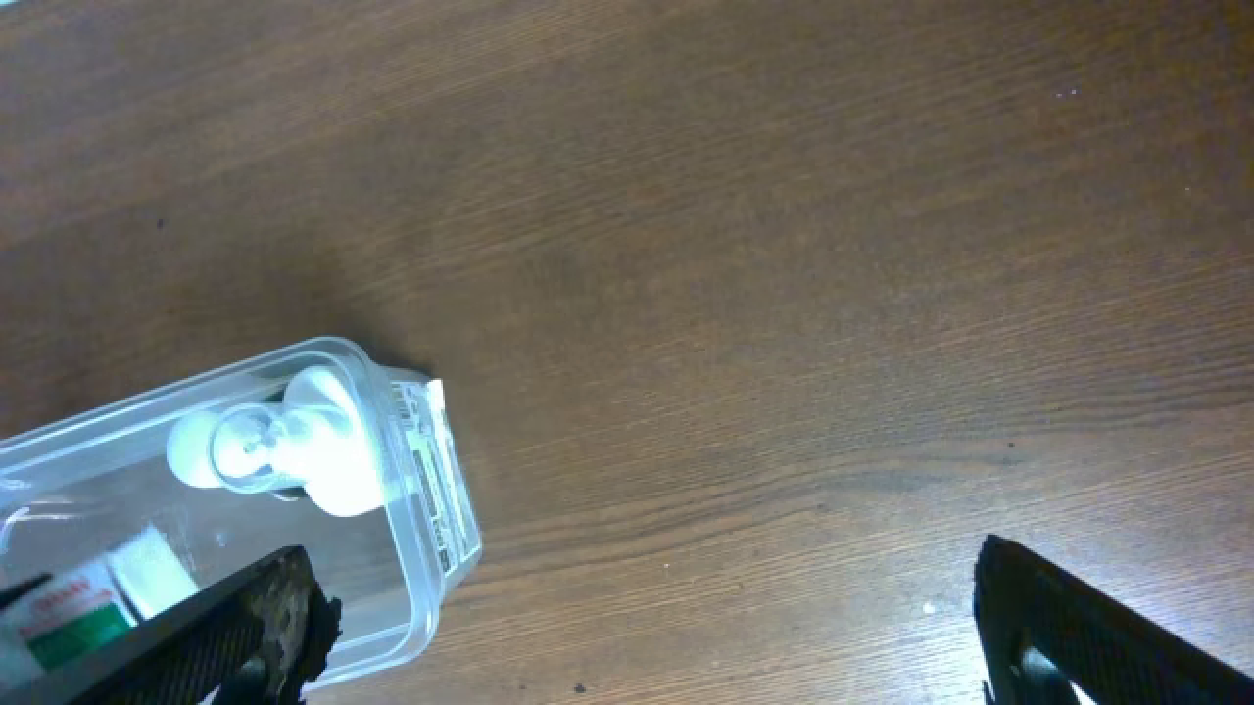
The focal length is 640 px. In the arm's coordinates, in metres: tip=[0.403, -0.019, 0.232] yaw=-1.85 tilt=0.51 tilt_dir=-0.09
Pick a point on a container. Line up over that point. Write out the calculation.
Container: pixel (93, 488)
Where the gripper would land: (673, 449)
Error right in the image ≈ -0.342 m
Error up in the image ≈ -0.027 m
Image right, in the arm's axes = (cos(yaw), sin(yaw)) = (cos(-1.85), sin(-1.85)) = (-0.276, -0.961)
Image up, in the arm's axes = (-sin(yaw), cos(yaw)) = (0.961, -0.276)
Move = error right × image right + error up × image up = -0.342 × (-0.276, -0.961) + (-0.027) × (0.961, -0.276) = (0.068, 0.336) m
Target = tip + move = (0.403, -0.019) + (0.068, 0.336) = (0.471, 0.317) m
Distance to move = √(0.068² + 0.336²) = 0.343 m
Lined up before the move (within 0.02 m)? 0.343 ≥ 0.02, so no
